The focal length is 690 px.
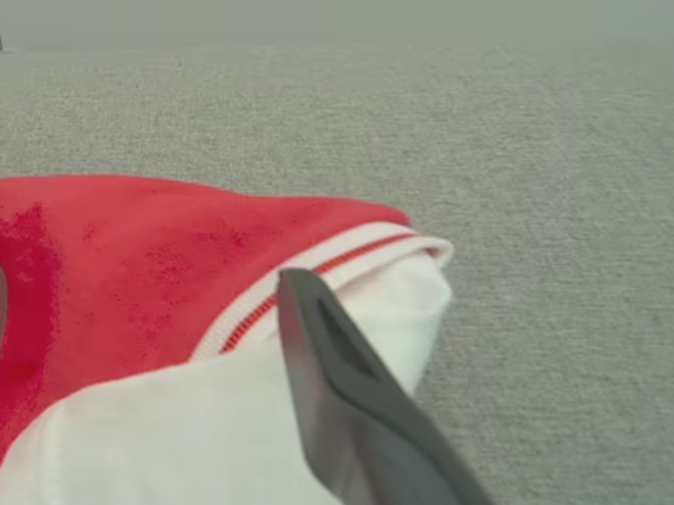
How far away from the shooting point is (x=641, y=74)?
1.188 ft

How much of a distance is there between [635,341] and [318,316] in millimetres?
144

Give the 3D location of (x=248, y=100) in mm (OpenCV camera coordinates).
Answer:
(-36, -65, 298)

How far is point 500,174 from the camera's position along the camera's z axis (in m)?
0.27

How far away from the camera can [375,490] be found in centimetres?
7.8

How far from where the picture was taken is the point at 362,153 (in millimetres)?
270

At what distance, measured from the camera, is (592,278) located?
0.23 metres

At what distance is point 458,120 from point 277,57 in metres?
0.10

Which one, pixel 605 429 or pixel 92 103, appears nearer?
pixel 605 429

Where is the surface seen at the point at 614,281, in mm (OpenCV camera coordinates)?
(77, 8, 235)

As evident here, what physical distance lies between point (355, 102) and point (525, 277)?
0.377 feet

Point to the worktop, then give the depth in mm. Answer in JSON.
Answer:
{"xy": [616, 219], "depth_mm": 261}

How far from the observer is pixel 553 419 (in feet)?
0.63

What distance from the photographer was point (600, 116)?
322 millimetres

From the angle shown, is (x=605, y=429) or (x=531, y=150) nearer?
(x=605, y=429)

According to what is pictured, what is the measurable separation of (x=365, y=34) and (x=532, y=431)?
1.785ft

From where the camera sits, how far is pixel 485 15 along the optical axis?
0.69 m
